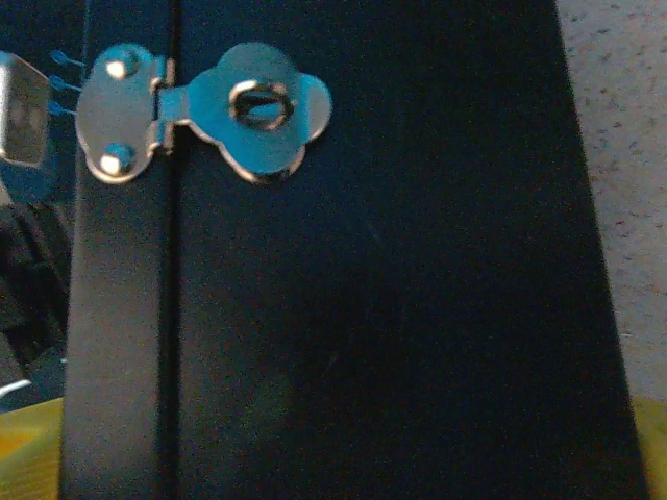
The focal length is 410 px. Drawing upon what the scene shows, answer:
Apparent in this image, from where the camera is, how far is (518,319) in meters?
0.07

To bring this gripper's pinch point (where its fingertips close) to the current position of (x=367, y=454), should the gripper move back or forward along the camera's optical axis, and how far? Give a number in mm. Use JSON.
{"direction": "back", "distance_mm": 26}

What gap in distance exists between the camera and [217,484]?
65 millimetres

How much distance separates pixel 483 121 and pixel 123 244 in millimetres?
69

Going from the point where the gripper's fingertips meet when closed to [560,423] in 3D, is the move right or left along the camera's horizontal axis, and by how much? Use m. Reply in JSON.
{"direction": "right", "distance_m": 0.037}

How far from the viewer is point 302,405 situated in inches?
2.66

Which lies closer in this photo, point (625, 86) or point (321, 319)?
point (321, 319)

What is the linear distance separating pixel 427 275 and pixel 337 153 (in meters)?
0.03

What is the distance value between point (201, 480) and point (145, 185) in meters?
0.05

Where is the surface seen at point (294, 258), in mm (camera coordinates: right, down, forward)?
(-7, 1, 72)

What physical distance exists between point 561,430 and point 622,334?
10.8 cm

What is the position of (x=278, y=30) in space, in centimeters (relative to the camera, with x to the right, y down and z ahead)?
(-1.1, -4.4, 7.9)

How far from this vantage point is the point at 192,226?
2.84 inches

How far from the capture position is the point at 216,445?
0.07 meters

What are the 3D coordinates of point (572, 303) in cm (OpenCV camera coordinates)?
(4.2, 0.9, 7.2)

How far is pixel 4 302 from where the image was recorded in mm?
151

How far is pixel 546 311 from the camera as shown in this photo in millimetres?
71

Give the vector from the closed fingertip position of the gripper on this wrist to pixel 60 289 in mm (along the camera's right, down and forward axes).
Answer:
(-115, -20, 75)

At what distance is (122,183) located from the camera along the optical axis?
0.07 m

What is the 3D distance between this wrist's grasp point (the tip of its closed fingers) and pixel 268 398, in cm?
3.0

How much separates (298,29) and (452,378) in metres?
0.07

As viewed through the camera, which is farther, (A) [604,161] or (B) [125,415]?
(A) [604,161]

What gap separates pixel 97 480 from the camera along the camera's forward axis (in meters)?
0.06

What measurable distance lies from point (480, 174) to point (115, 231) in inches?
2.62
